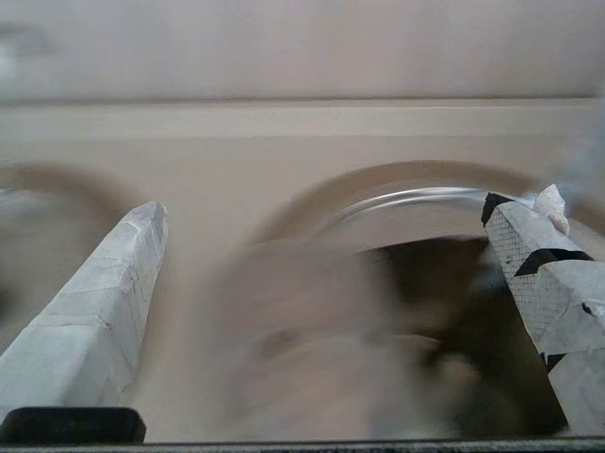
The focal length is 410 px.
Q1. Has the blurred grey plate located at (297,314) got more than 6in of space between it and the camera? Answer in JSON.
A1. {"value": true}

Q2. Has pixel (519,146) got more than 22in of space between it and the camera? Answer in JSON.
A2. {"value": false}

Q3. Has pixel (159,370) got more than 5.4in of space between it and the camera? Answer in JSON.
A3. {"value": true}

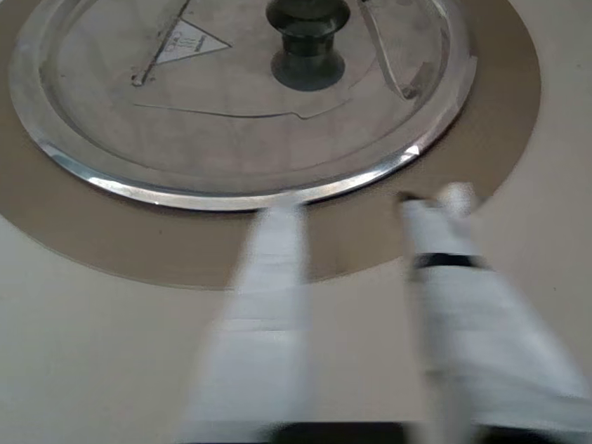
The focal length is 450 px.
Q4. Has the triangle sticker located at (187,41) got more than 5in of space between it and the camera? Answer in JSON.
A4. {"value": true}

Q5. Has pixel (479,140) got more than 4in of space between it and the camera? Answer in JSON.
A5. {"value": true}

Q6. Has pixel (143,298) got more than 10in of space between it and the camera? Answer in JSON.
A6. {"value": false}

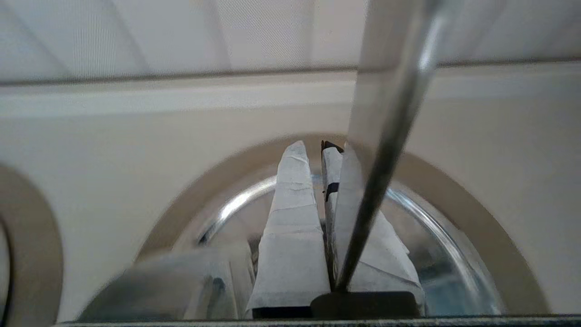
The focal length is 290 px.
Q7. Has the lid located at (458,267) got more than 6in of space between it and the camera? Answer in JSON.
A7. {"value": true}

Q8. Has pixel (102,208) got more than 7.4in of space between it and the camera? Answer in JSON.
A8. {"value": true}

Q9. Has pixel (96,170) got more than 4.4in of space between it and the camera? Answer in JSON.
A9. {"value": true}

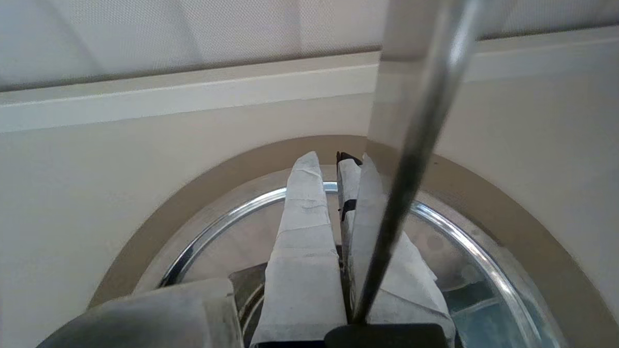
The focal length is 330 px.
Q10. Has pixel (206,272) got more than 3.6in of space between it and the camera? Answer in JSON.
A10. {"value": true}

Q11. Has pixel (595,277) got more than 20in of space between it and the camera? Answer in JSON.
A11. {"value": false}

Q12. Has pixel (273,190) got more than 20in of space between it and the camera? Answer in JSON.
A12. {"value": false}

